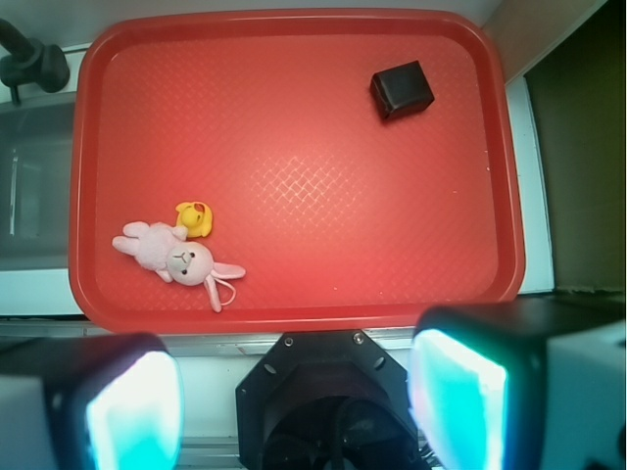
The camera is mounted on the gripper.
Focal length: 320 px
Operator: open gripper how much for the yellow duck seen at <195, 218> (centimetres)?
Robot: It measures about 3.0 centimetres.
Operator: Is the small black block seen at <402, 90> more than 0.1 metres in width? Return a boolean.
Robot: False
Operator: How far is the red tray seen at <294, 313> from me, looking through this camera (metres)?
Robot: I'd say 0.281 metres.
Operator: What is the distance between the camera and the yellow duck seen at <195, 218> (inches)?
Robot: About 10.7 inches.
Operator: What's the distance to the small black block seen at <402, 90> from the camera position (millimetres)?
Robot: I'd say 295 millimetres.
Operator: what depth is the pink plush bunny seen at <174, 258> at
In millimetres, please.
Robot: Maybe 262 millimetres.
